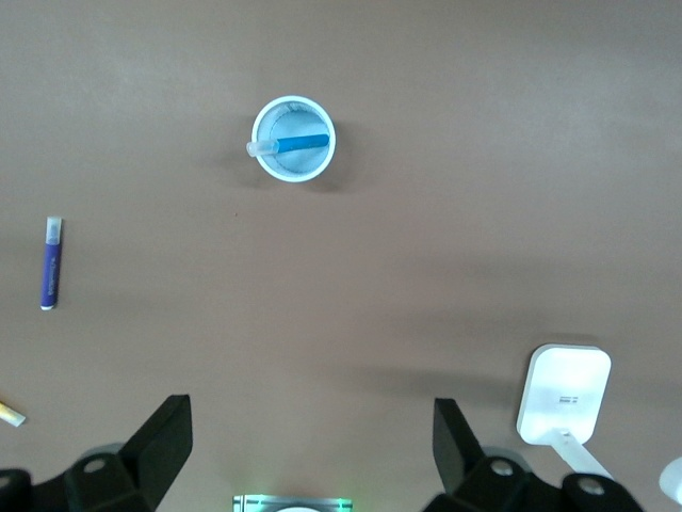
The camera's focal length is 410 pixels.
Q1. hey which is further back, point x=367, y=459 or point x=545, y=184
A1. point x=367, y=459

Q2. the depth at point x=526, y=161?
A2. around 553 mm

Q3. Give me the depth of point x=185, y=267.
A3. around 572 mm

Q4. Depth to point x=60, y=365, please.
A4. around 601 mm

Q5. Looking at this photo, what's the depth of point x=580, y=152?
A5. around 552 mm

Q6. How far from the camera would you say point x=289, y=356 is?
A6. around 610 mm

